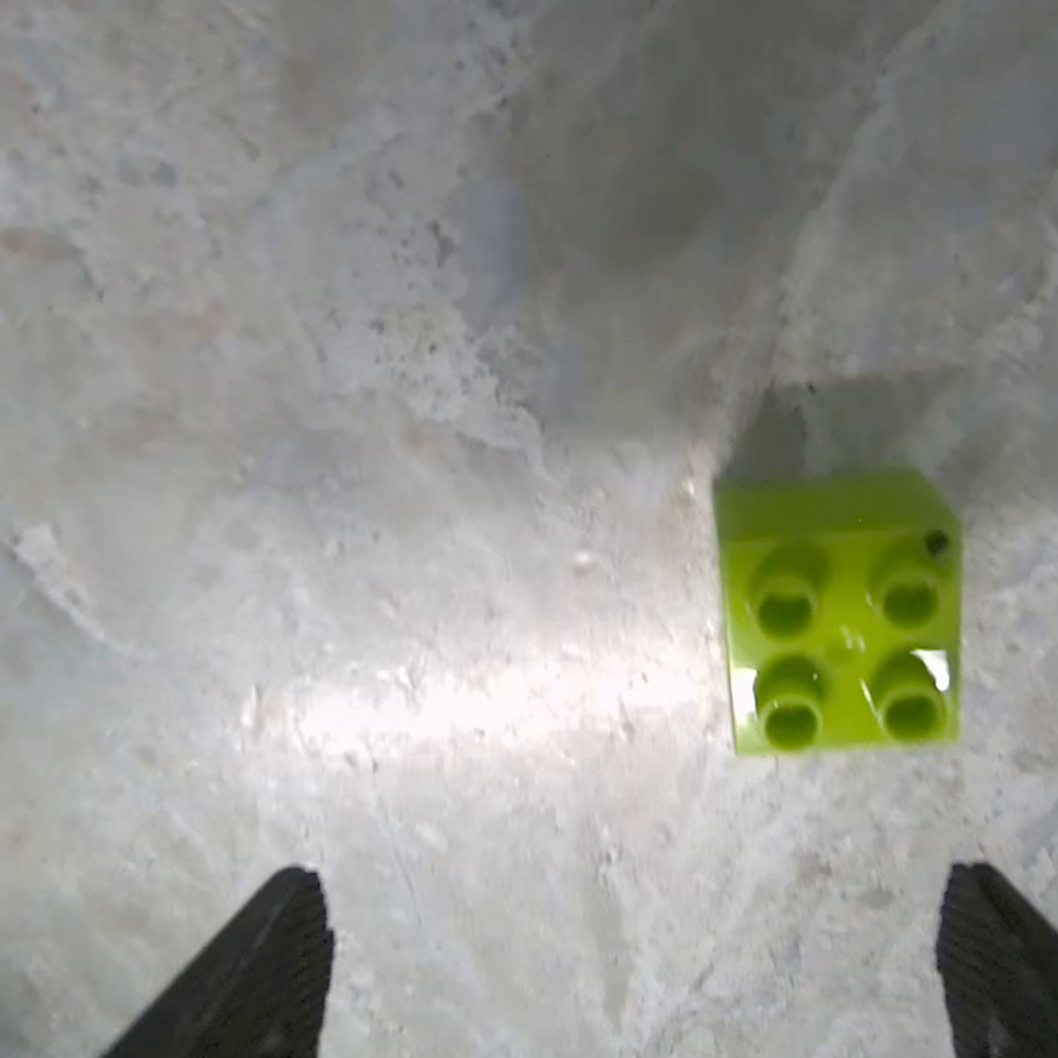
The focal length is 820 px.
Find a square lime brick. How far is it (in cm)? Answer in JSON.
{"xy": [838, 555], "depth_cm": 10.8}
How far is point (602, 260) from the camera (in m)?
0.12
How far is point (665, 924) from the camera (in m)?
0.15
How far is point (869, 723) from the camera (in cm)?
11.4
